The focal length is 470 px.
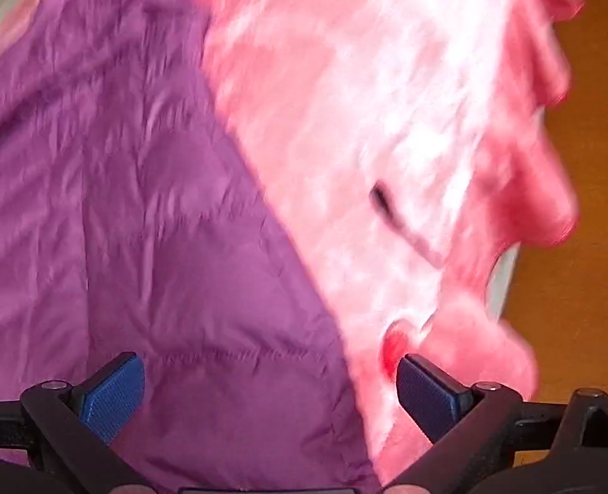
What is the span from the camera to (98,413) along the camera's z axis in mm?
94

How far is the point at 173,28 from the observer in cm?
31.8

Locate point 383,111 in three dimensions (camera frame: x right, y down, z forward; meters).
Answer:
(0.044, -0.075, 0.252)

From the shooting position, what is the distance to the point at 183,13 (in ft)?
1.065

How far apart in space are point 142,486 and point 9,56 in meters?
0.462

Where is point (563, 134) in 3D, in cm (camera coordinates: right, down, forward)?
(44.2, -19.3, 69.5)

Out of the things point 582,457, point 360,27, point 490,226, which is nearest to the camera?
point 582,457

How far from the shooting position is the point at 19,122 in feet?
1.156

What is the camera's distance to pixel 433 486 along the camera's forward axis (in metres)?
0.060

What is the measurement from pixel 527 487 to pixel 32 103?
16.96 inches

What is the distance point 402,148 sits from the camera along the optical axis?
24.7 centimetres

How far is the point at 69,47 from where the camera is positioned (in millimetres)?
350

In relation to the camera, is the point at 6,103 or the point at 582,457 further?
the point at 6,103

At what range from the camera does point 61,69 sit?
34.4cm

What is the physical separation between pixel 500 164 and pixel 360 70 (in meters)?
0.128

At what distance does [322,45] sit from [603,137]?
24.02 inches

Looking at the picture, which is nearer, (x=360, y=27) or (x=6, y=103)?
(x=360, y=27)

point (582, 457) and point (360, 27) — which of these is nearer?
point (582, 457)

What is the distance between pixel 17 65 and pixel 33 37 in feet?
0.105

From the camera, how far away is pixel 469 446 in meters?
0.070

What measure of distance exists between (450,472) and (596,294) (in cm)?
65.4

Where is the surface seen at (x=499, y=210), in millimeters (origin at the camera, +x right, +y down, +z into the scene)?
(150, -29, 338)

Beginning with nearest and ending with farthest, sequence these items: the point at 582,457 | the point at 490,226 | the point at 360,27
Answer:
the point at 582,457 < the point at 360,27 < the point at 490,226
